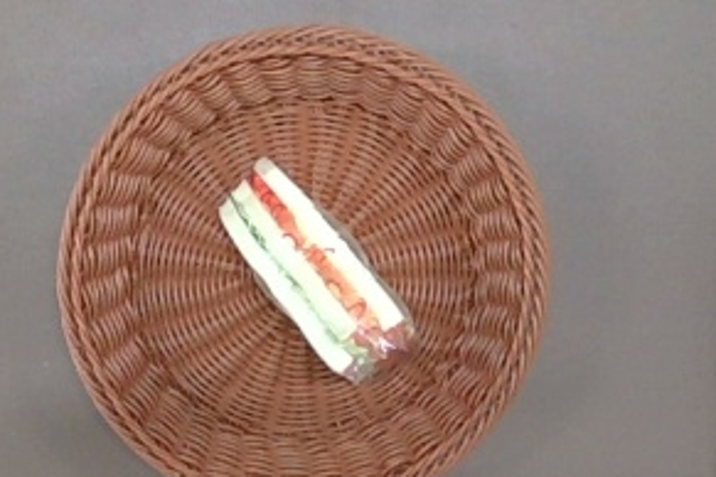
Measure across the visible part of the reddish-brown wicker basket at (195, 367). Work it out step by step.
Physical size ≈ 29.0 cm
Edge pixels: (60, 271), (547, 271)
Apparent size = 547 - 60 = 487 px
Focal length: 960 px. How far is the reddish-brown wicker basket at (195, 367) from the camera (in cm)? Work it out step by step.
Depth = focal length · physical size / apparent size = 960 · 29.0 / 487 = 57.2 cm
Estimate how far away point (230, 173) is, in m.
0.600
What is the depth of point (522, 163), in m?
0.556
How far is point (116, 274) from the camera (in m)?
0.601
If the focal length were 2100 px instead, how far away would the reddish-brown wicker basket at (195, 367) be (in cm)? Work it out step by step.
Depth = focal length · physical size / apparent size = 2100 · 29.0 / 487 = 125.1 cm
